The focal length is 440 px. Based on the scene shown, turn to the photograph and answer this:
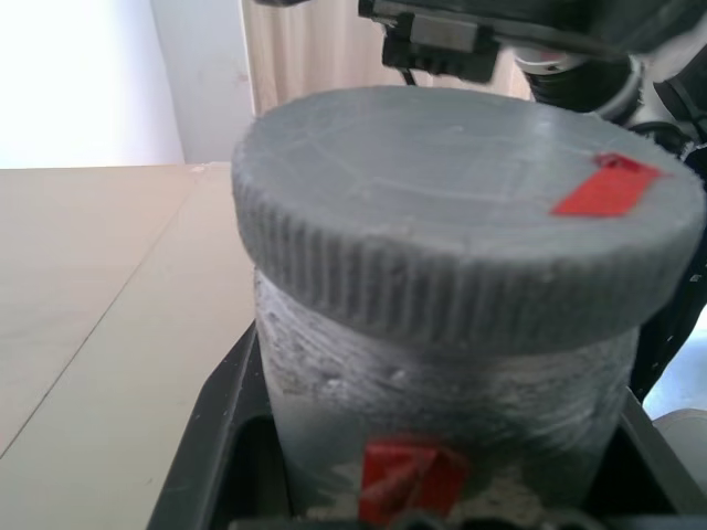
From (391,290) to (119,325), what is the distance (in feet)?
1.08

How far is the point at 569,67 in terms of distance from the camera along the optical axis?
0.768ft

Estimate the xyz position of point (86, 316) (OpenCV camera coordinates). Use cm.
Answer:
(-20.3, 3.8, 33.0)

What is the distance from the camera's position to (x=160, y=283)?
0.37 metres

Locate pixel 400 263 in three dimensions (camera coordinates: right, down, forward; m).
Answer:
(0.005, 0.000, 0.046)

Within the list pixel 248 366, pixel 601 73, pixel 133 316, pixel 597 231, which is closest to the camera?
pixel 597 231

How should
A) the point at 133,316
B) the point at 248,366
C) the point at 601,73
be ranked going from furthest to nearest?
the point at 133,316 → the point at 601,73 → the point at 248,366

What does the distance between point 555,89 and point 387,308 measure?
249 mm

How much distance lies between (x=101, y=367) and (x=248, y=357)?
0.27m

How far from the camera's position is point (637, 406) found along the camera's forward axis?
0.219 ft

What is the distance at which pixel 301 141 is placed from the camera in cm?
6.3

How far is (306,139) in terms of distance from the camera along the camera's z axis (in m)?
0.06

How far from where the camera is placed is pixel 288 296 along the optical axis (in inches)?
2.25

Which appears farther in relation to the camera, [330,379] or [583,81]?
[583,81]

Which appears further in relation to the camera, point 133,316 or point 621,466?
point 133,316

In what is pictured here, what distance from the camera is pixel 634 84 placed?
247 millimetres

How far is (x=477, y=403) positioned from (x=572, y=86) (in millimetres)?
246

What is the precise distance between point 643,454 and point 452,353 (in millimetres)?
36

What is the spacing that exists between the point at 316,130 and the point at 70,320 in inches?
13.27

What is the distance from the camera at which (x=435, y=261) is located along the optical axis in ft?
0.15

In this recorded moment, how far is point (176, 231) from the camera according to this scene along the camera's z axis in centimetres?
44.8

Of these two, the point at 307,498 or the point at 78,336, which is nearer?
the point at 307,498

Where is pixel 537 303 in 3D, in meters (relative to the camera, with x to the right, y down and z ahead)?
(0.020, 0.004, 0.046)
